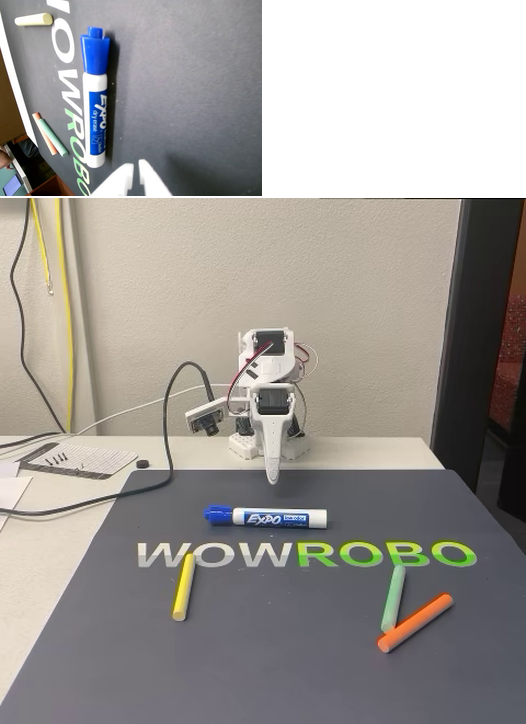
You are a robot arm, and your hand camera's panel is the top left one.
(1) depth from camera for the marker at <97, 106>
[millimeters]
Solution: About 103 mm from the camera.
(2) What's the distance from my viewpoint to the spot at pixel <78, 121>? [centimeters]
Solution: I'd say 16.2 cm.
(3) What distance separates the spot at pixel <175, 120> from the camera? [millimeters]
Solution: Close to 81 mm.
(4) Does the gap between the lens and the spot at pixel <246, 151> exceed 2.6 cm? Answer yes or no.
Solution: yes
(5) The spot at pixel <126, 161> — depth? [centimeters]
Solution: I'd say 12.5 cm.
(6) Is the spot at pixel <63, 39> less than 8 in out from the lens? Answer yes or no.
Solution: yes
